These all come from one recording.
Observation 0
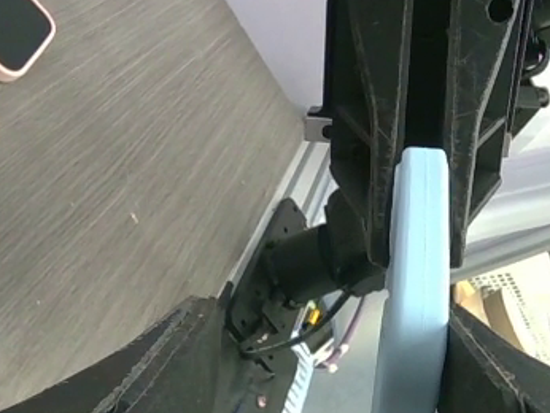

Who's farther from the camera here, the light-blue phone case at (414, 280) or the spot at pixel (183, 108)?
The spot at pixel (183, 108).

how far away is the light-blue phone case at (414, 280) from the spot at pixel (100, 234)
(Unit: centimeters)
34.5 centimeters.

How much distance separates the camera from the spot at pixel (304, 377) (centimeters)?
57.1 centimeters.

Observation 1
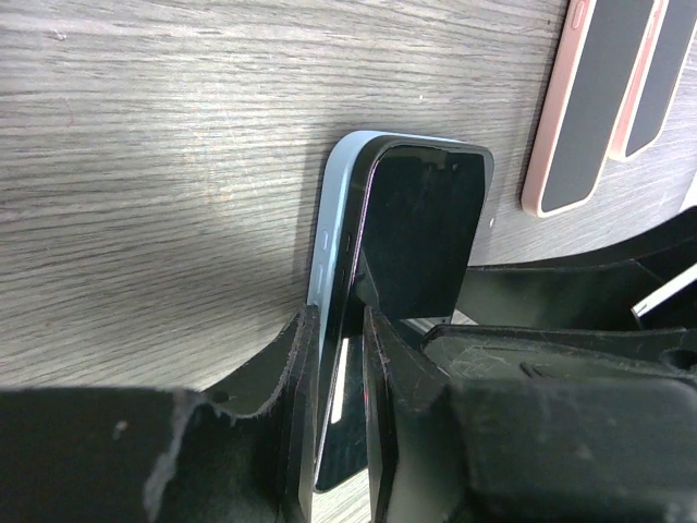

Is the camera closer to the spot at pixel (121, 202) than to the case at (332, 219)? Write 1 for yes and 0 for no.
1

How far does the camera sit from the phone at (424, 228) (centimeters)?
15.0 centimeters.

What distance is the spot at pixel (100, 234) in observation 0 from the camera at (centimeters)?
43.5 centimeters.

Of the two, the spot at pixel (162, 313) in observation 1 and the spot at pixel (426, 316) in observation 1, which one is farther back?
The spot at pixel (426, 316) in observation 1.

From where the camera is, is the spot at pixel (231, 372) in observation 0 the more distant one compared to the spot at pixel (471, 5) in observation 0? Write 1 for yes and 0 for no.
1

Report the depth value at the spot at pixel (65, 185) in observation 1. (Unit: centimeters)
9.2 centimeters.

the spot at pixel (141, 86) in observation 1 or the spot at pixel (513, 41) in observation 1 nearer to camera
The spot at pixel (141, 86) in observation 1.

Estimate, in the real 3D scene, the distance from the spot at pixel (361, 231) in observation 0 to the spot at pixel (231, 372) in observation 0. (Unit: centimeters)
15.1 centimeters.

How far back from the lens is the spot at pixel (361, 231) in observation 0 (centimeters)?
49.9 centimeters.

